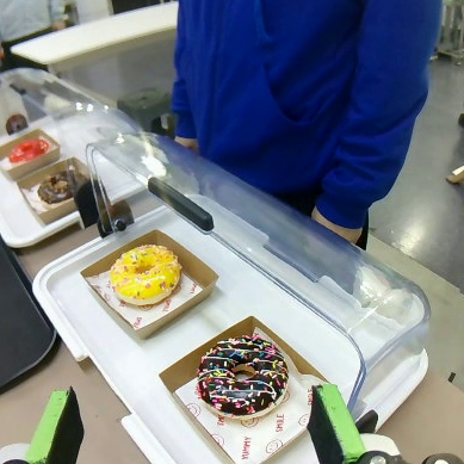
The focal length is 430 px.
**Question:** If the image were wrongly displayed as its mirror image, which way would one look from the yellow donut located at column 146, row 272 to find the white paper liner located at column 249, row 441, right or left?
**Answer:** Left.

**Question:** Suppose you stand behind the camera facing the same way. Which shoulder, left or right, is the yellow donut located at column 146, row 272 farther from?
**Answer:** Right.

